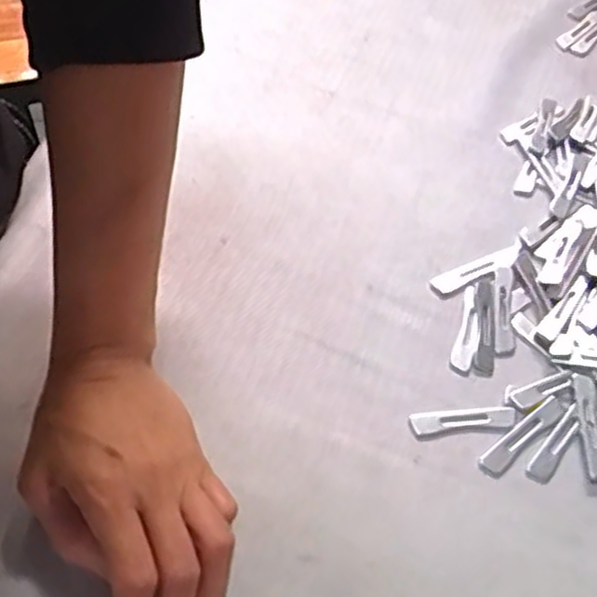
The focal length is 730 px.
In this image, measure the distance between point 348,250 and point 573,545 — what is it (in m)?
0.206

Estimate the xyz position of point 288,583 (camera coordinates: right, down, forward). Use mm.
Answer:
(-5, 132, 336)

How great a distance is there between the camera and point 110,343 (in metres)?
0.342

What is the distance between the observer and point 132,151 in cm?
31.5

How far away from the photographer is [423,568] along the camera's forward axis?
341mm

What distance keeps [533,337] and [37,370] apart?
0.900ft

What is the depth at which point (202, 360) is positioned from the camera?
39.6cm

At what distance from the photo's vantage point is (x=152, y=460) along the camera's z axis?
0.313m

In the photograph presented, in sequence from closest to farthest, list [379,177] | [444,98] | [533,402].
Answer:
[533,402] → [379,177] → [444,98]

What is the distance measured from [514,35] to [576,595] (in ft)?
1.380

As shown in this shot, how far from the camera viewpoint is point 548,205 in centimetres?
47.3

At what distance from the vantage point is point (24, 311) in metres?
0.396

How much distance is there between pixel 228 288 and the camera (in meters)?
0.420

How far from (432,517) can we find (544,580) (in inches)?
2.32

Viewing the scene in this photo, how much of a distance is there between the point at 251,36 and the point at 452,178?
187 mm

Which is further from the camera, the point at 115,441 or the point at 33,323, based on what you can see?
the point at 33,323

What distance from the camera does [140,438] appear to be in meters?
0.322

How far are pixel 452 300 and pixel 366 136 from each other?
5.43 inches

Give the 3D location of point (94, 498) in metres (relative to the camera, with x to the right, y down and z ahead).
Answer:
(-0.085, 0.084, 0.303)

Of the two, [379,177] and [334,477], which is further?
[379,177]

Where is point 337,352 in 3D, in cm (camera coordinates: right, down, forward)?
(2.1, 3.0, 40.5)

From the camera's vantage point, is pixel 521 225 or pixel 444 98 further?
pixel 444 98

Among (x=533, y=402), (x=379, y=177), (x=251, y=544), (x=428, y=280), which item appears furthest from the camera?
(x=379, y=177)
